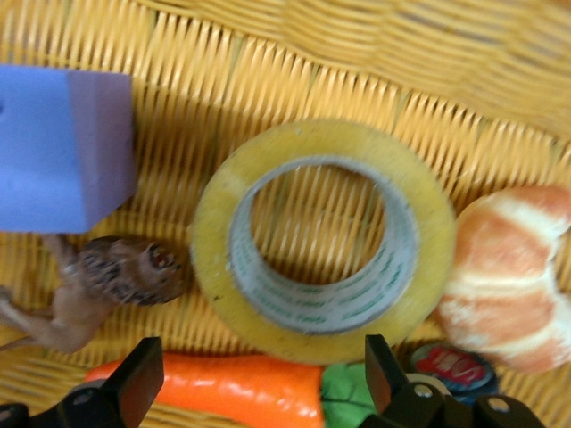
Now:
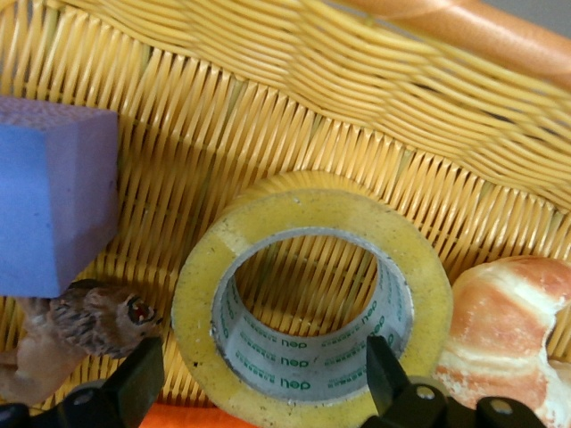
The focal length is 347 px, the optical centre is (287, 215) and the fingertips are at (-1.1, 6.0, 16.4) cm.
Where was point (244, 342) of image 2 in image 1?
[260, 284]
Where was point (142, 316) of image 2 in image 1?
[162, 261]
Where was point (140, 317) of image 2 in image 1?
[161, 263]
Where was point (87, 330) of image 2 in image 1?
[113, 277]
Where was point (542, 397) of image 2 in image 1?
[549, 316]
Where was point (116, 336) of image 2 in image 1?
[140, 281]
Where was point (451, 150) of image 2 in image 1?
[445, 86]
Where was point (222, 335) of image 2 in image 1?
[239, 271]
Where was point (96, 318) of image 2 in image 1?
[121, 266]
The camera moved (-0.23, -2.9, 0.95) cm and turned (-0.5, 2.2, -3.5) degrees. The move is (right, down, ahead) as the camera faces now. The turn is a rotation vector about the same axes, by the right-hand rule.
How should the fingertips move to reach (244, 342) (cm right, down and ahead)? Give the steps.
Match in image 1: (260, 284)
Lens distortion: small
Corrected for the turn = (260, 284) rotated by (0.5, -2.2, 3.5) degrees = (243, 279)
Parallax in y = 279 - 342 = -63 px
Pixels from centre = 279 - 215 = 64 px
Depth = (focal length * move down - pixels from centre * move ahead) / parallax = (347 * (-2.9) - 64 * 0.95) / (-63) = (-1006.3 - 60.8) / (-63) = -1067.1 / (-63) = 16.9 cm
Right of the camera = (x - centre x) * depth / focal length = (244 - 287) * 16.9 / 347 = -2.1 cm
Down from the camera = (y - centre y) * depth / focal length = (342 - 215) * 16.9 / 347 = 6.2 cm
Offset = (right, down, depth) - fingertips = (-2.1, 6.2, 16.9) - (-1.1, 6.0, 16.4) = (-1.0, 0.2, 0.5) cm
If I closed now, would that point be between the fingertips? maybe
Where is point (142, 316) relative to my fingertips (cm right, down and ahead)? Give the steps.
Match in image 1: (162, 261)
Lens distortion: small
Corrected for the turn = (162, 261) rotated by (0.5, -2.2, 3.5) degrees = (144, 250)
Parallax in y = 250 - 316 = -66 px
Pixels from centre = 250 - 215 = 35 px
Depth = (focal length * move down - pixels from centre * move ahead) / parallax = (347 * (-2.9) - 35 * 0.95) / (-66) = (-1006.3 - 33.25) / (-66) = -1039.55 / (-66) = 15.8 cm
Right of the camera = (x - centre x) * depth / focal length = (142 - 287) * 15.8 / 347 = -6.6 cm
Down from the camera = (y - centre y) * depth / focal length = (316 - 215) * 15.8 / 347 = 4.6 cm
Offset = (right, down, depth) - fingertips = (-6.6, 4.6, 15.8) - (-1.1, 6.0, 16.4) = (-5.5, -1.4, -0.6) cm
If I closed now, would that point be between the fingertips? no
